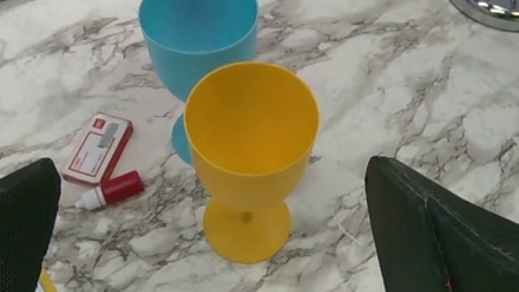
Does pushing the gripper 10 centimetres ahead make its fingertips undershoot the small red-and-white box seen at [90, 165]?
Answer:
yes
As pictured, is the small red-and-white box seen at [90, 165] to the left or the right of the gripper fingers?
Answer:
left
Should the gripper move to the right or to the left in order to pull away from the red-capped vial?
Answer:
right
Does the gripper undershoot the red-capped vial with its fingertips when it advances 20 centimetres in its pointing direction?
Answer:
no
